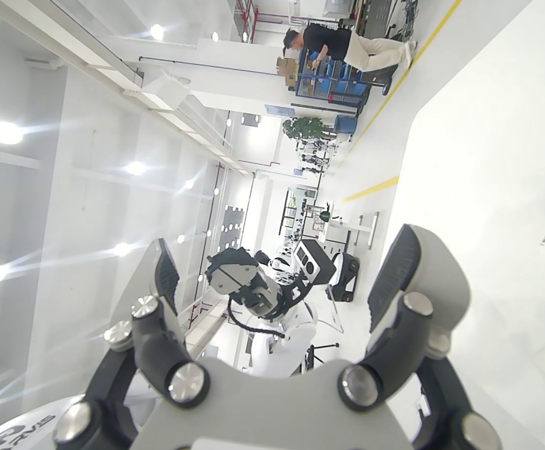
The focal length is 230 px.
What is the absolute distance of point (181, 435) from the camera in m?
0.053

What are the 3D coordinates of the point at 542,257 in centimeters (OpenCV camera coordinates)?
(31.4, 3.8, 25.8)

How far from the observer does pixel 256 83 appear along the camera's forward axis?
14.449 feet

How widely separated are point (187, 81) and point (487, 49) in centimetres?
532.3

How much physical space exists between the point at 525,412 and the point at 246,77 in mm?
5256

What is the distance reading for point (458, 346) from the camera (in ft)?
1.142

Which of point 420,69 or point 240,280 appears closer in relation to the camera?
point 240,280

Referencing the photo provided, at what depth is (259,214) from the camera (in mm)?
7471

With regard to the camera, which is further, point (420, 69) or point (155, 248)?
point (420, 69)

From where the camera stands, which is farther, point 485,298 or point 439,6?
point 439,6

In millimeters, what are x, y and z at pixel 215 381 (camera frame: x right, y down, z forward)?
(-16, 45, 65)

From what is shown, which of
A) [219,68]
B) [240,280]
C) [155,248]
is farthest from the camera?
[219,68]

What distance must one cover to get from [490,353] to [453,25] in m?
2.732

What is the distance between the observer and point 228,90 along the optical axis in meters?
4.484

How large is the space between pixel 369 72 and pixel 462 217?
12.910ft

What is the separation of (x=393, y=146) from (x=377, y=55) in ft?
4.812

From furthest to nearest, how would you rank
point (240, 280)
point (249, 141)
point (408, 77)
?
point (249, 141) → point (408, 77) → point (240, 280)

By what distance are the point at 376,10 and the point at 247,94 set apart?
2.399m

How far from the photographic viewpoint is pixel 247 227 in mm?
7571

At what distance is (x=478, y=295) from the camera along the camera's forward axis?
0.335 m

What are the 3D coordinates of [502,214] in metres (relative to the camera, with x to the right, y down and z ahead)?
(0.335, -0.016, 0.323)

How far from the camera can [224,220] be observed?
7.669 m

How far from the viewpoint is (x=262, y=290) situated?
1.036 feet
